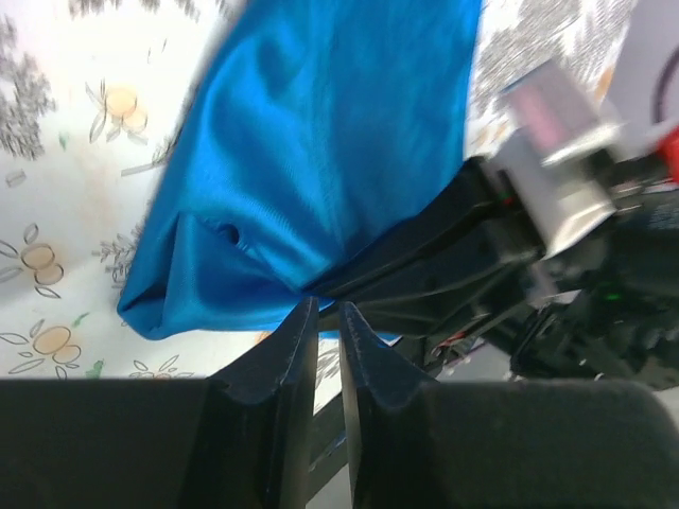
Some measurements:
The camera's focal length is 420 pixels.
The point at (323, 325) sits 241mm from the camera.
Depth-wise, the point at (407, 162) exceeds the point at (510, 181) by 70mm.
Looking through the camera, the point at (23, 214) is about 135mm away.
From the lens, the point at (37, 238) is about 141mm away.
The point at (23, 214) lies at a distance from the point at (407, 162) of about 208mm.
Relative to the camera, the point at (586, 308) sits at a depth of 275mm.
Taking depth into account, the point at (586, 308) and the point at (206, 91) are 266mm apart.
